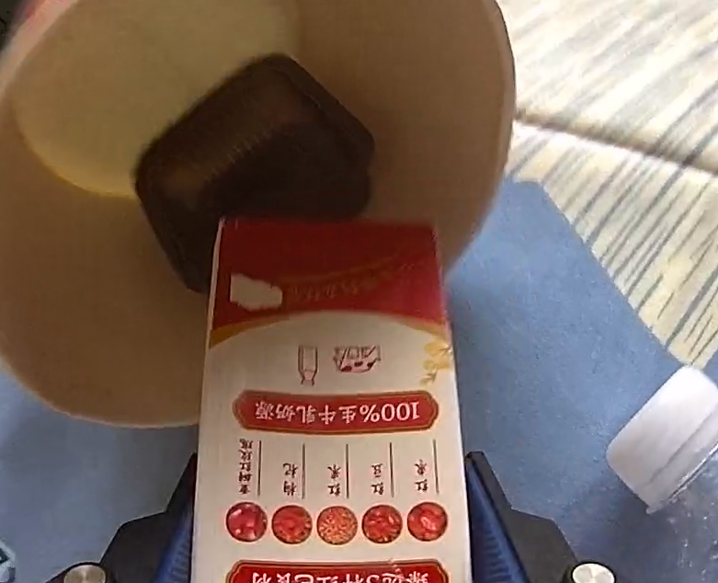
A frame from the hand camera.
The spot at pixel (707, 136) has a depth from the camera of 15.4 cm.
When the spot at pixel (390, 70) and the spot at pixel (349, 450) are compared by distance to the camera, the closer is the spot at pixel (349, 450).
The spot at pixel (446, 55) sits 12.8 cm from the camera.
